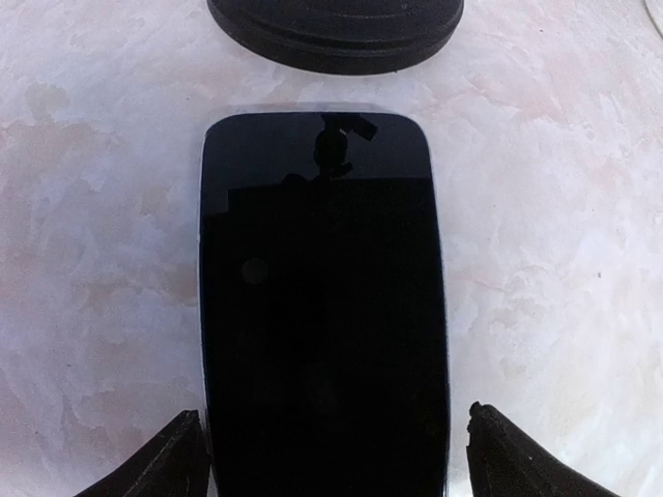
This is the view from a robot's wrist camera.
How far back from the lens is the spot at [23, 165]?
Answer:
4 inches
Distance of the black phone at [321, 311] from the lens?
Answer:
4 inches
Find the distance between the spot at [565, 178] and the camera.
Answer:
5 inches
